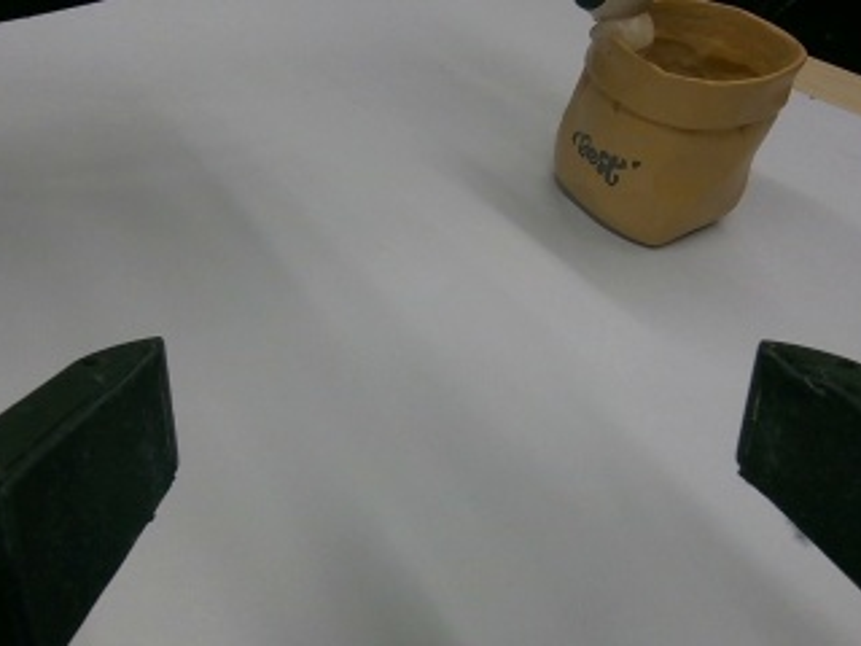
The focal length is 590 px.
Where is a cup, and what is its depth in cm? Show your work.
Position in the image: (674, 122)
Opposite edges: (579, 76), (753, 156)
Apparent size = sqrt((753 - 579)^2 + (156 - 76)^2) = 192 px
True size: about 7.6 cm
Depth = focal length * true size / apparent size = 590 * 7.6 / 192 = 23.4 cm
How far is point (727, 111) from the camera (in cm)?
20.8
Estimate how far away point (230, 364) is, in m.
0.219
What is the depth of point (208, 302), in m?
0.240
